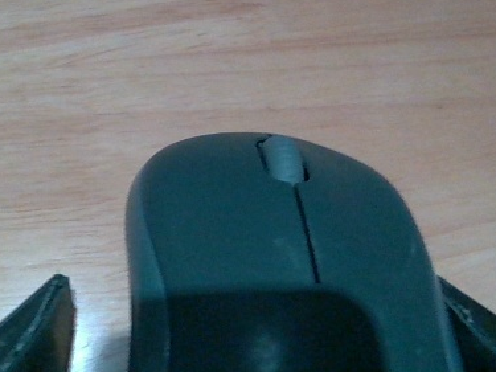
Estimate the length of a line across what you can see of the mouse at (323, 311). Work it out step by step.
True span ~ 5.1 cm
Edges: (131, 311), (445, 311)
Apparent span = 445 - 131 = 314 px
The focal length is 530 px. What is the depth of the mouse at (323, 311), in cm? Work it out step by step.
Distance from the camera = focal length * true span / apparent span = 530 * 5.1 / 314 = 8.6 cm
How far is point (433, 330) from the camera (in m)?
0.082
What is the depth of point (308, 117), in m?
0.143
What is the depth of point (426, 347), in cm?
7.9
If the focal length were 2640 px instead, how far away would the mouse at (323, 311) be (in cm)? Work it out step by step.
Distance from the camera = focal length * true span / apparent span = 2640 * 5.1 / 314 = 42.9 cm
